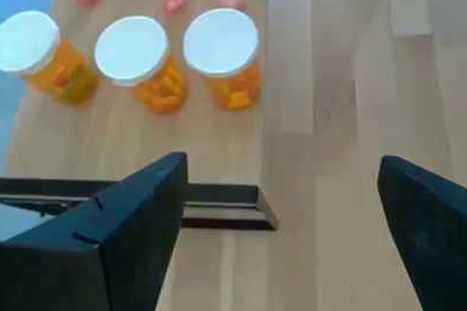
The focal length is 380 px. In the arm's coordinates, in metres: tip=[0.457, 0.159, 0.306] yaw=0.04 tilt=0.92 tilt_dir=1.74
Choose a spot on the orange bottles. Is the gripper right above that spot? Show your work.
Orange bottles: at (132, 62)
Going straight down, the gripper lands at: (314, 290)
Error right in the image ≈ -0.095 m
Error up in the image ≈ 0.106 m
Image right, in the arm's axes = (cos(yaw), sin(yaw)) = (cos(0.04), sin(0.04)) = (0.999, 0.040)
Image up, in the arm's axes = (-sin(yaw), cos(yaw)) = (-0.040, 0.999)
Move = error right · image right + error up · image up = -0.095 · (0.999, 0.040) + 0.106 · (-0.040, 0.999) = (-0.099, 0.102) m
Target = tip + move = (0.457, 0.159) + (-0.099, 0.102) = (0.358, 0.261) m
Distance to move = √((-0.099)² + 0.102²) = 0.142 m
Lined up (within 0.02 m)? 0.142 ≥ 0.02, so no
